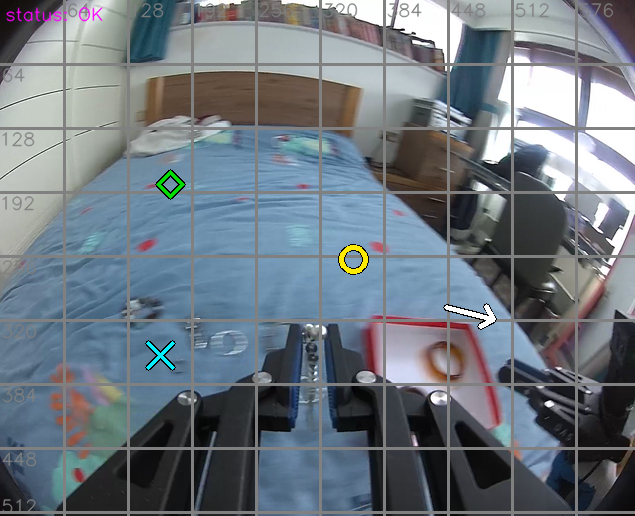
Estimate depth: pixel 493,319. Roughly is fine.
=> Around 44 cm.
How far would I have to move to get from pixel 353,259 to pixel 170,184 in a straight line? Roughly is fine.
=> Around 66 cm.
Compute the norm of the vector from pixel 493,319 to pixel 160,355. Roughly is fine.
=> Around 65 cm.
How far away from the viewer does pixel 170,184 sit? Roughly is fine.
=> Around 69 cm.
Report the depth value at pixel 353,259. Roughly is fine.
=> Around 53 cm.
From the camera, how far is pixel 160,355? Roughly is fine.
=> Around 27 cm.
